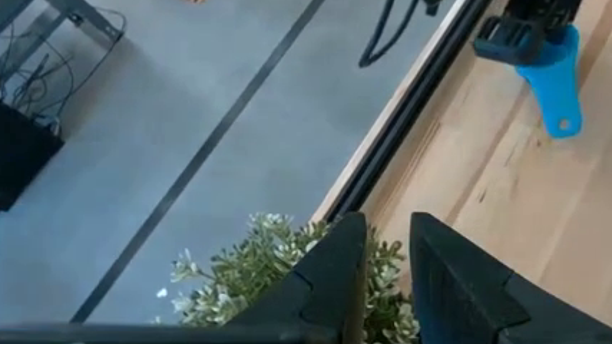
What distance separates the surface at <449, 199> from the camera? In centimeters, please. No need to be exact. Tell me briefly. Around 44 cm.
I'd like the distance from the camera to the surface at <82, 99>. In centimeters, please. No need to be exact. Tell me briefly. Maybe 272 cm.
Say the depth of the surface at <17, 2>. In centimeters, please. No need to be exact. Tell me briefly. The depth is 254 cm.
I want to know how far the surface at <53, 123> is from the camera. In centimeters, please. No need to be exact. Tell me briefly. That's 274 cm.
What distance separates the surface at <144, 72> from the camera? In centimeters, please. No need to be exact. Tell me briefly. It's roughly 255 cm from the lens.
Please give distance of the surface at <449, 199> from the surface at <144, 72>. In centimeters, please. No need to be exact. Tell me briefly. 240 cm
What's the depth to the surface at <391, 53>? In centimeters, please. No need to be exact. Tell me briefly. It's roughly 174 cm from the lens.
